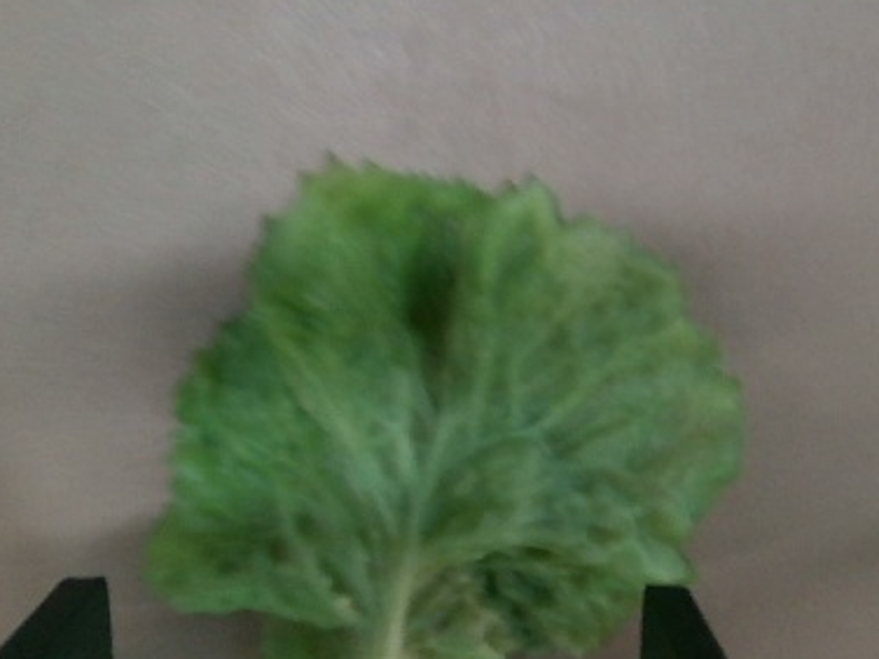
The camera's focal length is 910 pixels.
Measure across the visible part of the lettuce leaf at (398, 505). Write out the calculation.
True size ≈ 11.6 cm
Endpoints: (178, 388), (621, 624)
Size in the image = √((621 − 178)² + (624 − 388)²) = 502 px
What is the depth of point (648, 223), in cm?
20.4
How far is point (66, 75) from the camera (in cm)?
19.7
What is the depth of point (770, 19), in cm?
19.8
